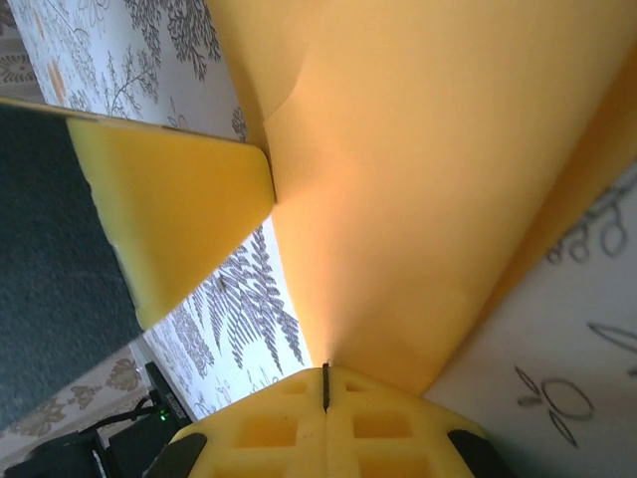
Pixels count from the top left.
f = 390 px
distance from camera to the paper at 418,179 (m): 0.057
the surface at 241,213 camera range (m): 0.080
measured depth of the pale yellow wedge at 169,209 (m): 0.065
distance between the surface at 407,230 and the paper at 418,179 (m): 0.009
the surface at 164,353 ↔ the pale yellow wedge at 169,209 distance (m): 0.321
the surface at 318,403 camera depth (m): 0.072
